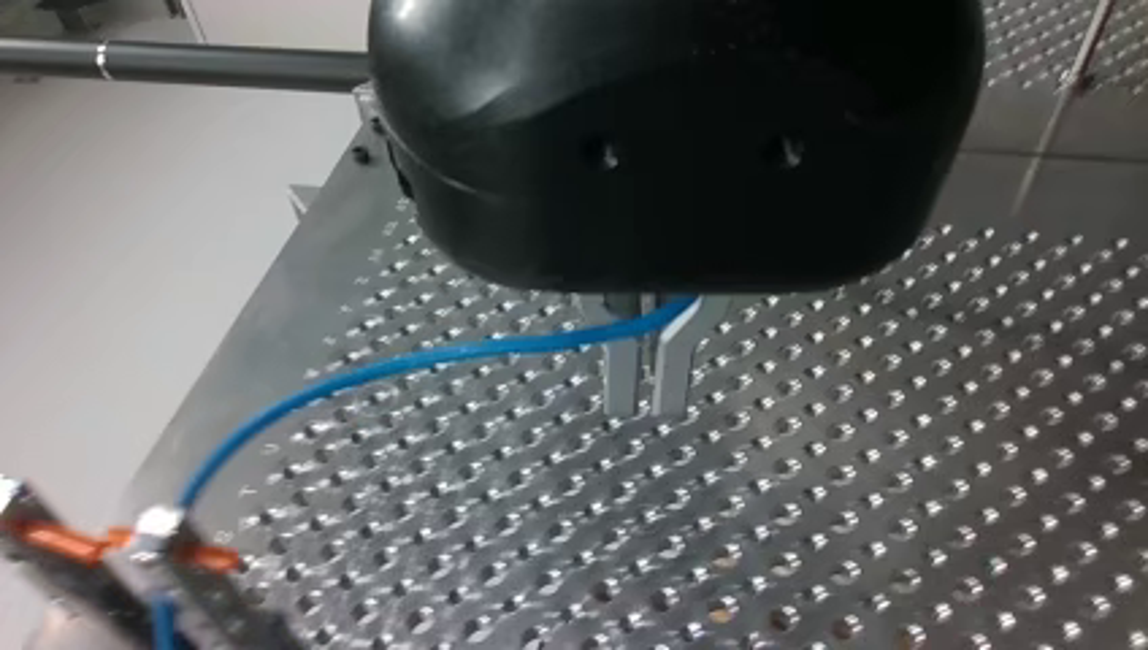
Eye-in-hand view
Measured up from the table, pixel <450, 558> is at 0.00 metres.
